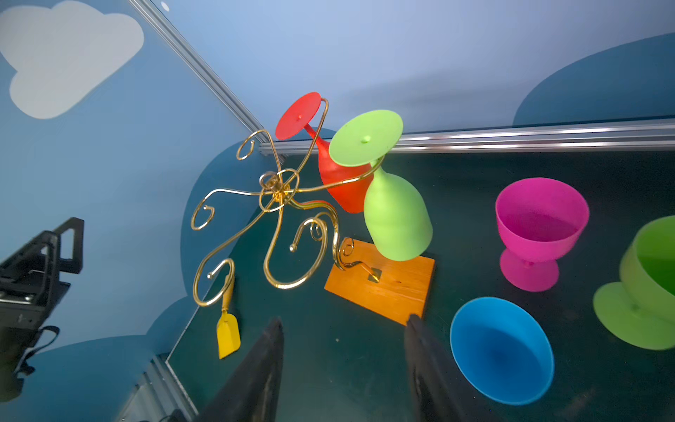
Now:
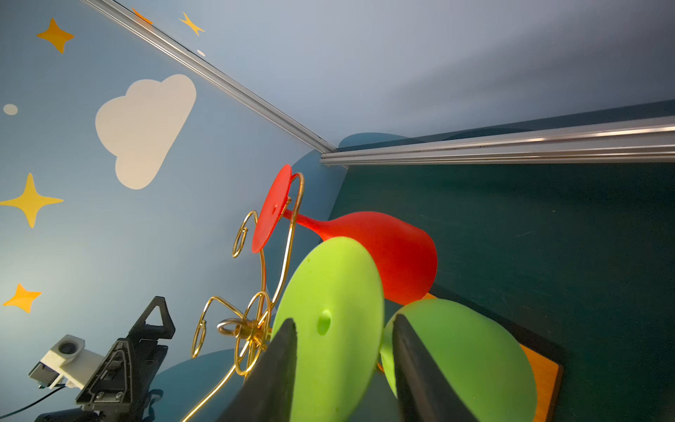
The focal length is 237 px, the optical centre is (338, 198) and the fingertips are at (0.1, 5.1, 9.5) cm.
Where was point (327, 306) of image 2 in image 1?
[369, 134]
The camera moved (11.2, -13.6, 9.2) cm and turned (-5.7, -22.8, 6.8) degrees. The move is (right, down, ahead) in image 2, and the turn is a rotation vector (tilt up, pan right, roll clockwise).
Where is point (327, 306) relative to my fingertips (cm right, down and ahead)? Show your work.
Same point in image 1: (369, 134)
Lens distortion: small, but non-square pixels can throw off triangulation
Depth by eye ≈ 11.1 cm
Right of the camera ≈ -0.5 cm
Down from the camera ≈ 4.7 cm
Offset = (right, down, depth) - fingertips = (-0.5, 4.7, 11.1) - (0.1, 5.1, 9.5) = (-0.6, -0.4, 1.6) cm
Is that point where the fingertips would close? no
